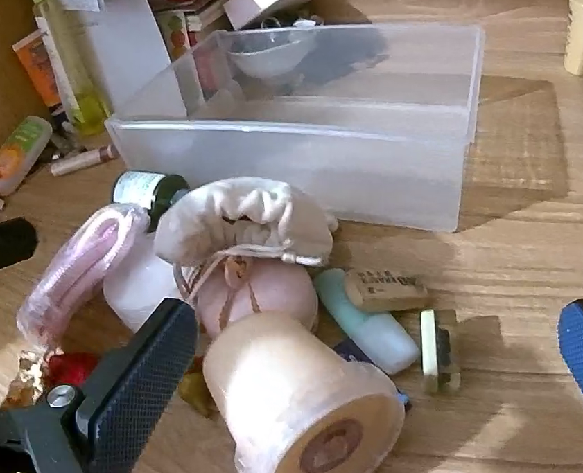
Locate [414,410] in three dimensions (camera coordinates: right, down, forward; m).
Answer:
(0.054, 0.083, 0.184)

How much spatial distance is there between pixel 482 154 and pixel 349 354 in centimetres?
18.4

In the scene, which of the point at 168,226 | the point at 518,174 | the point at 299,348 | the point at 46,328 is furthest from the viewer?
the point at 518,174

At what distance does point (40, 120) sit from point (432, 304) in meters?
0.492

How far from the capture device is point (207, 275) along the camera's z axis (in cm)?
20.2

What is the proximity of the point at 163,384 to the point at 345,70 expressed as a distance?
1.090 feet

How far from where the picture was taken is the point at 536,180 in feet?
0.849

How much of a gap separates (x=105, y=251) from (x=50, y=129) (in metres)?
0.317

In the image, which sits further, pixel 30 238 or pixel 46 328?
pixel 46 328

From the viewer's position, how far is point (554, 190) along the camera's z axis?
248 millimetres

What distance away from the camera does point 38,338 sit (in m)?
0.223

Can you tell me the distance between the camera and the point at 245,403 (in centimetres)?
14.6

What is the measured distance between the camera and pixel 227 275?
200mm

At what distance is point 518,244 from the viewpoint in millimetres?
229

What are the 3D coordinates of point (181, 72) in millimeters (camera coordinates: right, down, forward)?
(-102, -141, 354)

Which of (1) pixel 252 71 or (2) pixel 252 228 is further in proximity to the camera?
(1) pixel 252 71

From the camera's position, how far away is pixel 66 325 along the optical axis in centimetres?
23.4
